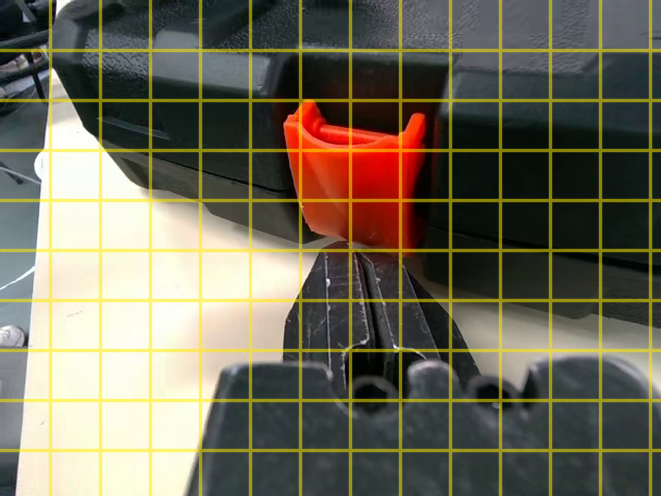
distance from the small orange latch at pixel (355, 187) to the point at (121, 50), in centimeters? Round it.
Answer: 7 cm
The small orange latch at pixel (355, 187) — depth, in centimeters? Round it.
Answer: 8 cm
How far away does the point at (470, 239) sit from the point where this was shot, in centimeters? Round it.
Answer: 8 cm
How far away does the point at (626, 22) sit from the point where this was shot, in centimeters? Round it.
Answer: 6 cm
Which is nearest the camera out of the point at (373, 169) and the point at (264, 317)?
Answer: the point at (373, 169)
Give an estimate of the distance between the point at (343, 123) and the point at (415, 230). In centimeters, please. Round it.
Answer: 3 cm
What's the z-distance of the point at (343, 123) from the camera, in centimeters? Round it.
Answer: 8 cm
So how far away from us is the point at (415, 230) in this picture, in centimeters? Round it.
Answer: 9 cm
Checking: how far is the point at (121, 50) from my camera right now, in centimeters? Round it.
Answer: 10 cm
